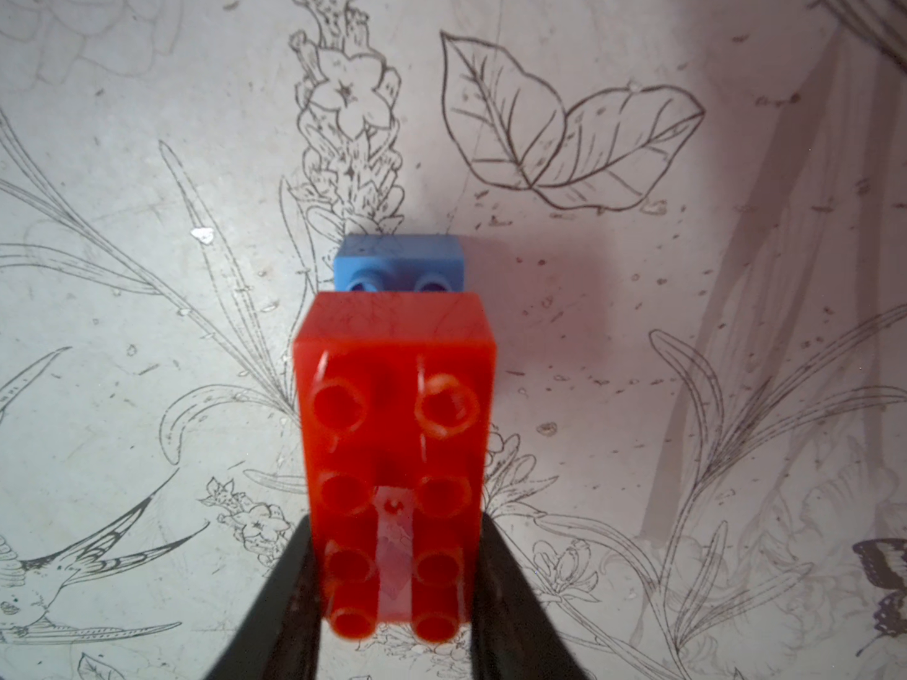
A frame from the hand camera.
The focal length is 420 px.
(1) fingers to the blue brick how far
Tell me briefly.
Solution: 6.1 cm from the fingertips.
